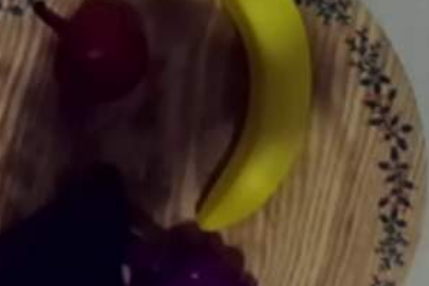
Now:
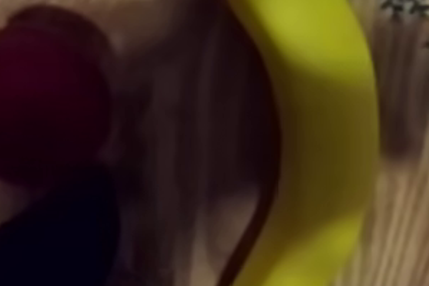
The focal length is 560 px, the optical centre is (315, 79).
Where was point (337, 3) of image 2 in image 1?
[291, 11]
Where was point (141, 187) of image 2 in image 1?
[155, 120]
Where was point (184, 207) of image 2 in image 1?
[182, 137]
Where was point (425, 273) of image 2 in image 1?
[345, 204]
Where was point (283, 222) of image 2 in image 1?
[248, 141]
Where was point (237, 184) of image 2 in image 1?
[218, 124]
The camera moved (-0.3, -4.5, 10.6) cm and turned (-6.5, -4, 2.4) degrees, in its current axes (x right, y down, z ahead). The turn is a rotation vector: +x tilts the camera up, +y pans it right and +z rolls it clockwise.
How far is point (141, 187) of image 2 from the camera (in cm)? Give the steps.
Same point in image 1: (155, 120)
Lens distortion: too large to triangulate
Estimated depth ≈ 18.4 cm
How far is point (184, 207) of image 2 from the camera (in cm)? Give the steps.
Same point in image 1: (182, 137)
Lens distortion: too large to triangulate
Estimated depth ≈ 18.9 cm
